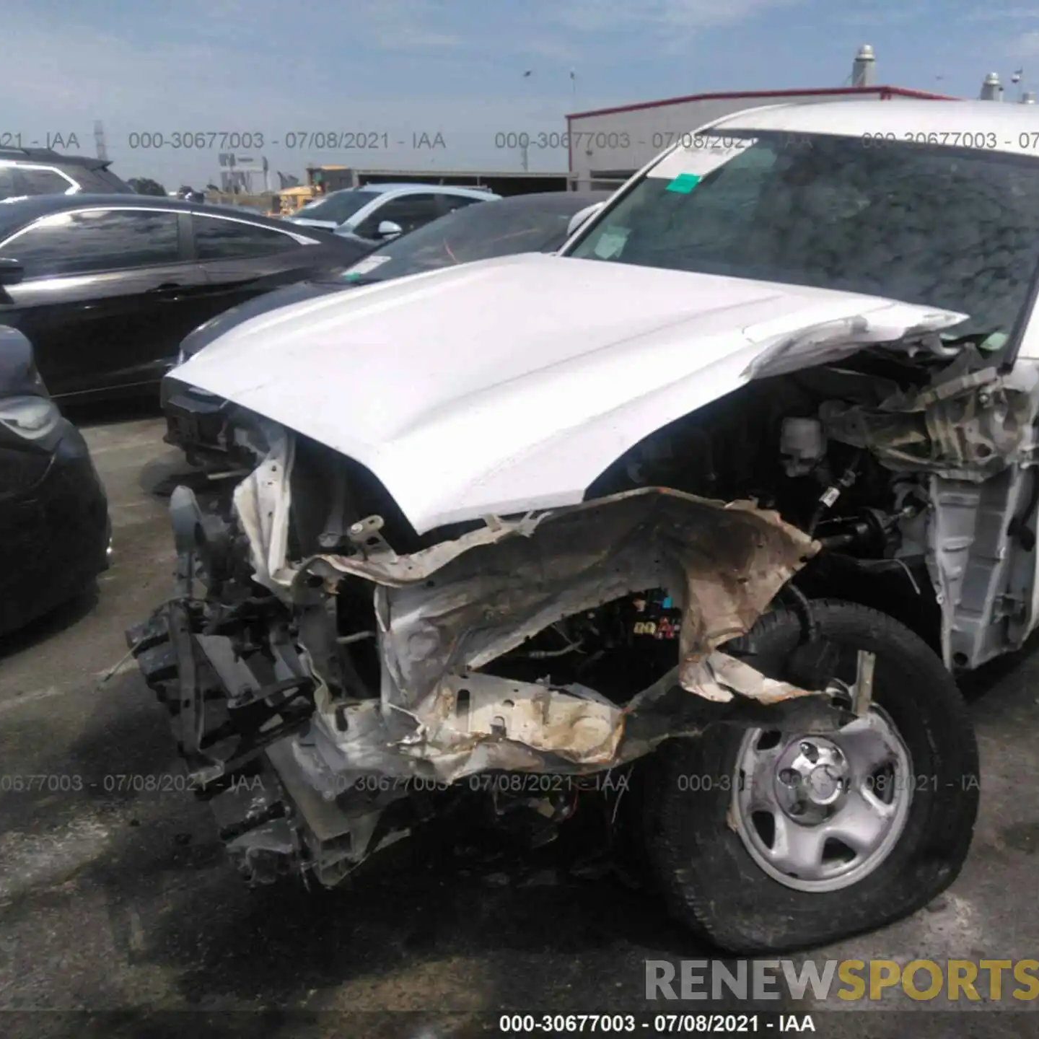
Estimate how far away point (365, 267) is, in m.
6.811
